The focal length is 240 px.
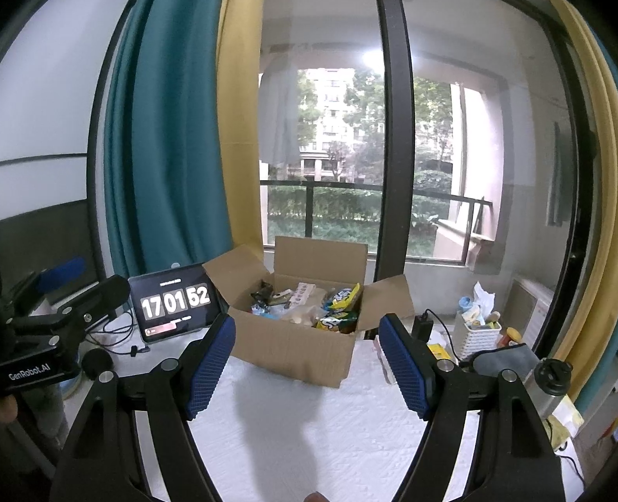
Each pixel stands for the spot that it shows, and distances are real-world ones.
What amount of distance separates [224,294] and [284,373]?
0.707 ft

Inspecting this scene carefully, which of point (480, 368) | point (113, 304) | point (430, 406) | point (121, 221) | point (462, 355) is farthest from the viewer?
point (121, 221)

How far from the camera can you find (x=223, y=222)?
0.58m

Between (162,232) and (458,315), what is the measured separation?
0.79 m

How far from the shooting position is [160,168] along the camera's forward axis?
0.52m

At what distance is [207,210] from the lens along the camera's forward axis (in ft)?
1.82

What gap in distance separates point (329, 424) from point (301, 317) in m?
0.22

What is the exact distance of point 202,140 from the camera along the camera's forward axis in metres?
0.48

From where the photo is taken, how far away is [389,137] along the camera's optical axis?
0.55m

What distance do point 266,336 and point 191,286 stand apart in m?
0.29

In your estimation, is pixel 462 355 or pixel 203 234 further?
pixel 203 234

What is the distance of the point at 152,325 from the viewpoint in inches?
20.04

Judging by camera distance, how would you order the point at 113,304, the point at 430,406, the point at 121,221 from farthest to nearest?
the point at 121,221, the point at 113,304, the point at 430,406

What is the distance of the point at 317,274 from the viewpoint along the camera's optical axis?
0.67 metres

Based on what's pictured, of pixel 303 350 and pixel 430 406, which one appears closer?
pixel 430 406

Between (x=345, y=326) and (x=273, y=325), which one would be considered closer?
(x=273, y=325)

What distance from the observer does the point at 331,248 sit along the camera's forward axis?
2.136ft

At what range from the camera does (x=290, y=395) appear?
16.35 inches

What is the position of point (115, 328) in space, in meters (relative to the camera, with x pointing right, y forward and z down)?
(-0.559, 0.503, 0.225)

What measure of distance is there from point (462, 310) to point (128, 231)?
3.069ft

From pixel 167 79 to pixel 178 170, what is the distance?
273 mm

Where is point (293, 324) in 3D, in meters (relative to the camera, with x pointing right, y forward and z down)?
(-0.029, 0.447, 0.140)

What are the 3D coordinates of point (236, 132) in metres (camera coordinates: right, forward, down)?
(-0.175, 0.512, -0.286)
